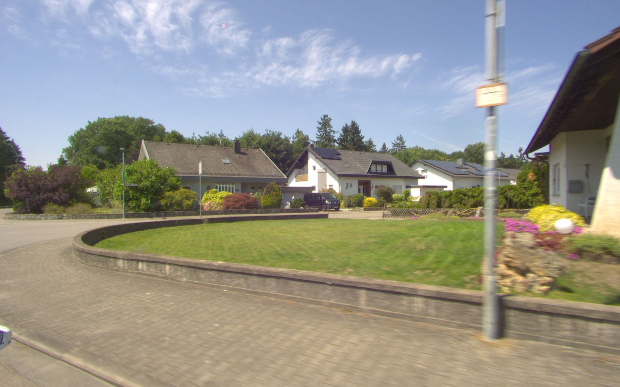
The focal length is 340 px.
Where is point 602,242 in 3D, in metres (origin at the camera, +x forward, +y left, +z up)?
(5.58, -4.85, -0.78)

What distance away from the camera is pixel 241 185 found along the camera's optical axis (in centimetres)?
3563

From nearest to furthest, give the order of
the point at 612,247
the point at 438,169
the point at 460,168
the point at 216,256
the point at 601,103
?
the point at 612,247
the point at 216,256
the point at 601,103
the point at 438,169
the point at 460,168

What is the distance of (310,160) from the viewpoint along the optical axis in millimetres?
48680

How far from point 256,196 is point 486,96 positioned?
31.6m

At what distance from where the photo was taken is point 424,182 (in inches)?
2281

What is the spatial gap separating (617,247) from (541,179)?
17.3 m

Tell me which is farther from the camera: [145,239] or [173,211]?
[173,211]

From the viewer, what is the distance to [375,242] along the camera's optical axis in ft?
29.4

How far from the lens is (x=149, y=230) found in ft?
47.7

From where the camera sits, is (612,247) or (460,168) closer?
(612,247)

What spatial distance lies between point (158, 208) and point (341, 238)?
22.4 m

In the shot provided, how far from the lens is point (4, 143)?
229 ft

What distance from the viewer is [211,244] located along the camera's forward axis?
33.0ft

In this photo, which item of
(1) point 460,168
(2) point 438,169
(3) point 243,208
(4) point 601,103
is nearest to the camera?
(4) point 601,103

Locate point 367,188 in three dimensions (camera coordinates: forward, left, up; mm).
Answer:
(46738, -7932, 613)

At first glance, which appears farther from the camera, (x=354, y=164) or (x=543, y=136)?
(x=354, y=164)

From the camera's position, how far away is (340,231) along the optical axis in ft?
40.5

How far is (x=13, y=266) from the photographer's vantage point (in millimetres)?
7458

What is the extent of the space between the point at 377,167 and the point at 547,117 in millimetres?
38042

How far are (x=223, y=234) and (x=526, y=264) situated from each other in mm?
10168

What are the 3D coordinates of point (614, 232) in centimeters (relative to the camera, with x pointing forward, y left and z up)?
(593, -537, -66)

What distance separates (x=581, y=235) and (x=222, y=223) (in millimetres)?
15309
